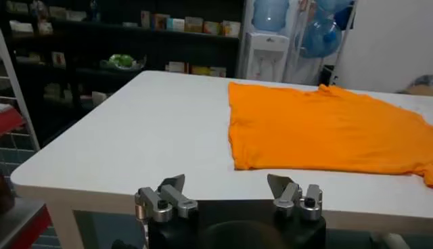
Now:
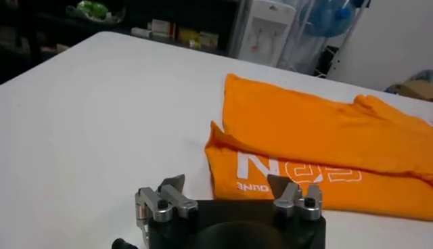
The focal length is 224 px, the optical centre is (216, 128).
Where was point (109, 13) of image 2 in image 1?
[134, 62]
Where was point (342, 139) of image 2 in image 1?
[321, 118]
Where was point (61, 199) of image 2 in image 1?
[154, 148]
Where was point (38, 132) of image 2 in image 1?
[130, 123]
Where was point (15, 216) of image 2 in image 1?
[136, 153]
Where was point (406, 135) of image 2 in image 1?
[373, 114]
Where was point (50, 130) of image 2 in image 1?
[136, 122]
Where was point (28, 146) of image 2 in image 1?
[128, 129]
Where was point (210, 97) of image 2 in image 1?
[225, 102]
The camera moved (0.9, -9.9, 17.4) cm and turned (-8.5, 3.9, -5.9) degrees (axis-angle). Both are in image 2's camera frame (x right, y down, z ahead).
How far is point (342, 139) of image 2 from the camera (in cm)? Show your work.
Match in image 1: (321, 118)
Lens distortion: small
Without the rotation = (321, 118) rotated by (8.5, -3.9, 5.9) degrees = (306, 95)
Disparity in y = 95 − 139 = -44 px
Pixels from centre = 95 − 128 = -33 px
Depth = (focal length × move down − pixels from centre × move ahead) ÷ disparity = (224 × (-9.9) − (-33) × 17.4) ÷ (-44) = (-2217.6 − (-574.2)) ÷ (-44) = -1643.4 ÷ (-44) = 37.4 cm
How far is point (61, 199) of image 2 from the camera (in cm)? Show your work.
Match in image 1: (154, 148)
Lens distortion: small
Without the rotation = (154, 148) rotated by (8.5, -3.9, 5.9) degrees = (137, 107)
Disparity in y = 107 − 199 = -92 px
Pixels from centre = 107 − 128 = -21 px
Depth = (focal length × move down − pixels from centre × move ahead) ÷ disparity = (224 × (-9.9) − (-21) × 17.4) ÷ (-92) = (-2217.6 − (-365.4)) ÷ (-92) = -1852.2 ÷ (-92) = 20.1 cm
